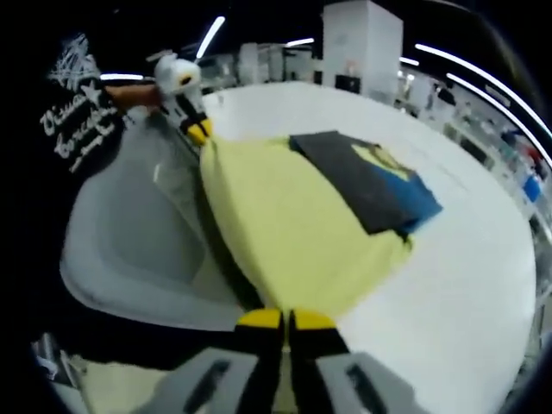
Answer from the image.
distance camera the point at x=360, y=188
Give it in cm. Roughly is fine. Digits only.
26
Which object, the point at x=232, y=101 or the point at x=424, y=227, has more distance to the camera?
point at x=232, y=101
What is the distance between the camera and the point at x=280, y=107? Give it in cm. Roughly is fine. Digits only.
64
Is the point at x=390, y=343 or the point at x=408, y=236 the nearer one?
point at x=390, y=343
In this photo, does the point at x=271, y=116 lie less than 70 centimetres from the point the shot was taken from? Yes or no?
yes
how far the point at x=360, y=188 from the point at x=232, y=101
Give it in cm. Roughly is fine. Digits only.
94
